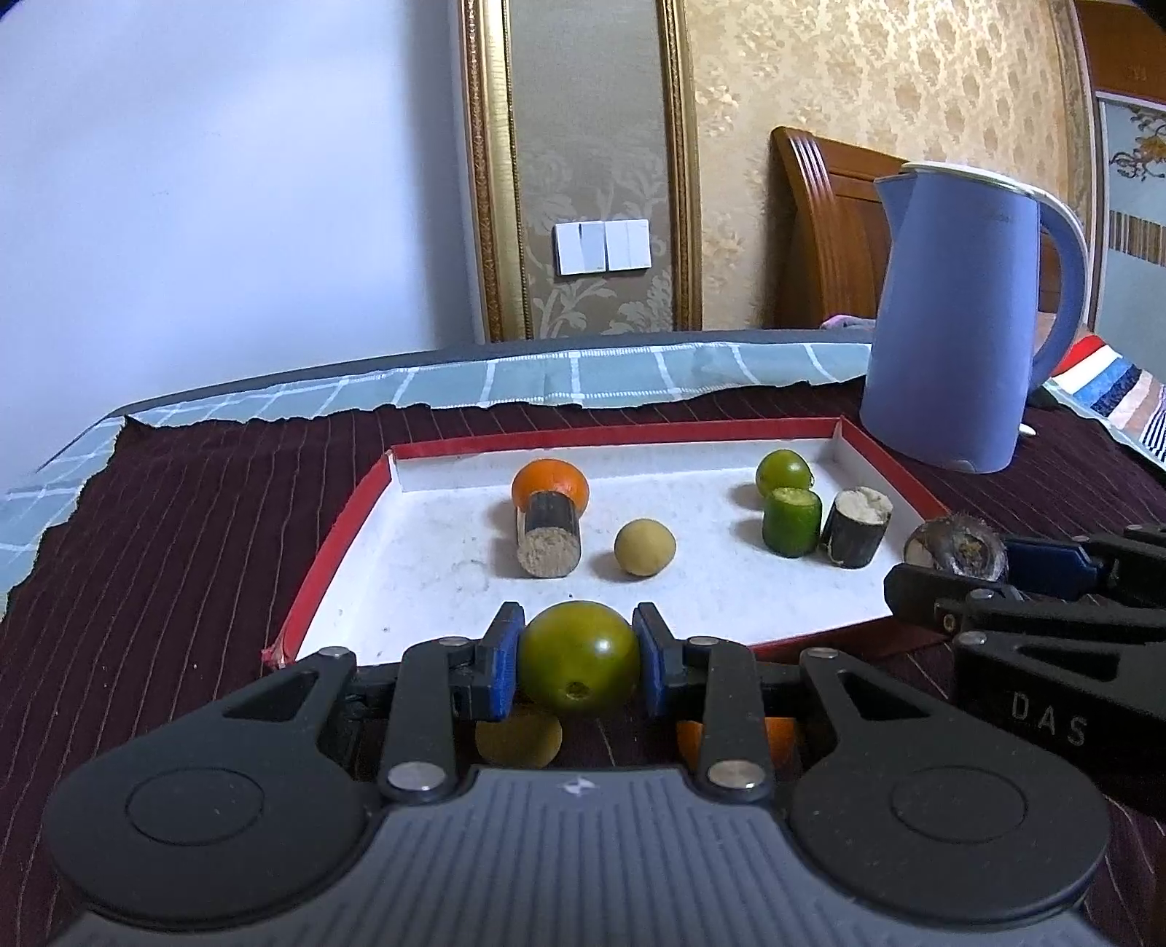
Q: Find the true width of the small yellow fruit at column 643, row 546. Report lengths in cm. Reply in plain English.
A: The breadth of the small yellow fruit at column 643, row 546 is about 3.1 cm.
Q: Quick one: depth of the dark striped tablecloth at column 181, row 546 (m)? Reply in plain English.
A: From the viewpoint of this photo, the dark striped tablecloth at column 181, row 546 is 0.316 m away.
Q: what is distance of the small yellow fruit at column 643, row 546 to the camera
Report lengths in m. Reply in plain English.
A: In camera coordinates, the small yellow fruit at column 643, row 546 has a depth of 0.266 m.
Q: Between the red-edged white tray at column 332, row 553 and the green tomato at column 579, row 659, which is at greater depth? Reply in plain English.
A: Of the red-edged white tray at column 332, row 553 and the green tomato at column 579, row 659, the one sitting further away is the red-edged white tray.
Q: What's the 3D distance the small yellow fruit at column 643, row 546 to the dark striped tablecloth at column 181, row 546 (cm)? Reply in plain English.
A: The direct distance between the small yellow fruit at column 643, row 546 and the dark striped tablecloth at column 181, row 546 works out to 32.1 cm.
